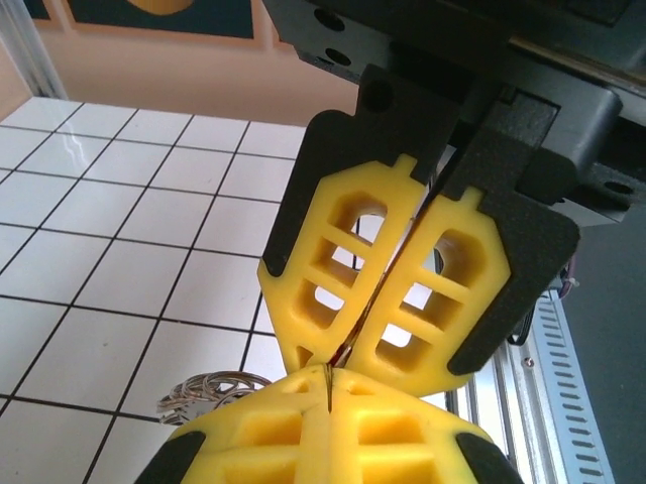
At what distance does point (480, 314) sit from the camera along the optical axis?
82 mm

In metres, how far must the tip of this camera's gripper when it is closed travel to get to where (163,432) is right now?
0.32

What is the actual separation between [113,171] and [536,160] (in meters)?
0.62

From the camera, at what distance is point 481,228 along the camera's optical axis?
0.08 m

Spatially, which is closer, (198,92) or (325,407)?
(325,407)

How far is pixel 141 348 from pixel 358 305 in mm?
375

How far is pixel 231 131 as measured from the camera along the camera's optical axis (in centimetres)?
66.0

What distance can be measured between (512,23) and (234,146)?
60.0cm

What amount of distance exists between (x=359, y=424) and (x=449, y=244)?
0.04 meters

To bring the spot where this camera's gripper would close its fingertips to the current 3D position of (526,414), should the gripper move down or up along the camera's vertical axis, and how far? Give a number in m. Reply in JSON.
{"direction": "down", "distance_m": 0.126}

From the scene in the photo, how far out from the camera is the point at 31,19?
2.216 feet

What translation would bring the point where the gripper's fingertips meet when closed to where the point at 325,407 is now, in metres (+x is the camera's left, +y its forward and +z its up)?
(0.001, -0.022, 0.005)

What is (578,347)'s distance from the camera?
420 mm

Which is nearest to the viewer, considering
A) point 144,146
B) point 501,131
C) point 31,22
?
point 501,131

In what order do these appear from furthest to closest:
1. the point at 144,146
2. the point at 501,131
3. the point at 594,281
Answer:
the point at 144,146 → the point at 594,281 → the point at 501,131

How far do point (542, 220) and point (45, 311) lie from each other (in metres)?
0.49

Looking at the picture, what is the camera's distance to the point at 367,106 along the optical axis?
8.0 cm

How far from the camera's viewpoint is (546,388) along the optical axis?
38.9cm

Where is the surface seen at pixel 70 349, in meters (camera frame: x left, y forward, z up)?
(0.251, 0.395, -0.105)

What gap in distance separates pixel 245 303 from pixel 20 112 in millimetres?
565

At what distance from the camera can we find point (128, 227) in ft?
1.67

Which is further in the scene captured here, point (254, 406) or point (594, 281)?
point (594, 281)

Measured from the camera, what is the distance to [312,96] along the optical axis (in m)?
0.70

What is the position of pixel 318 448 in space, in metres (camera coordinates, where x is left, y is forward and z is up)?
(0.000, 0.061, -0.031)

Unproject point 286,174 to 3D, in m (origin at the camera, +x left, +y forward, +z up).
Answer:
(0.052, 0.592, 0.103)

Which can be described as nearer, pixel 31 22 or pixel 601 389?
pixel 601 389

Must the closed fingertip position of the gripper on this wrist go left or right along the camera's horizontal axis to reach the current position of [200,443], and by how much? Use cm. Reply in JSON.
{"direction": "left", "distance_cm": 2.0}
